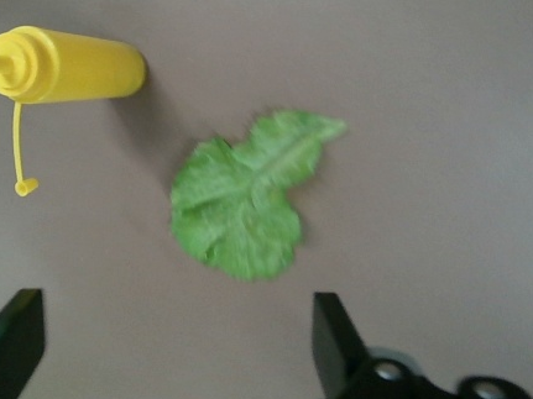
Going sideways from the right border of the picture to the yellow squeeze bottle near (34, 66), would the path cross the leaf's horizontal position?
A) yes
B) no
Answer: A
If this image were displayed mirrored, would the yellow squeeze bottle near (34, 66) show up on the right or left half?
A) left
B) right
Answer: B
